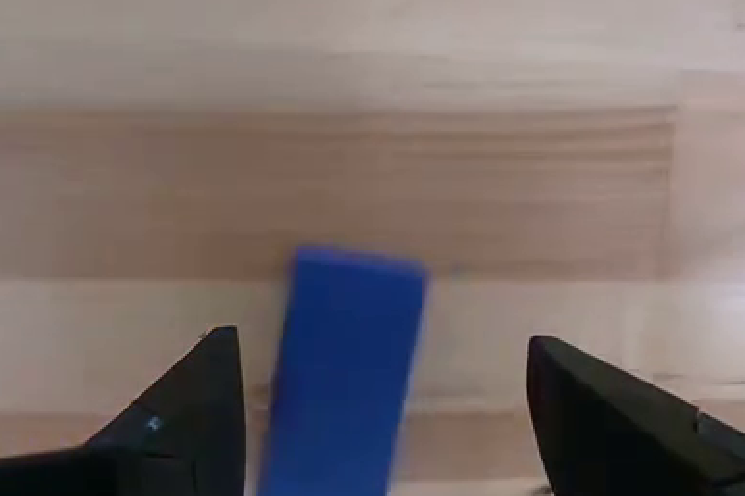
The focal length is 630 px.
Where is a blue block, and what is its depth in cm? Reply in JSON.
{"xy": [335, 412], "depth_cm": 12.3}
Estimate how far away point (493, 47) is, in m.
0.12
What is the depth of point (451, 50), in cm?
12.1
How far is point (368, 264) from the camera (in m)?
0.12
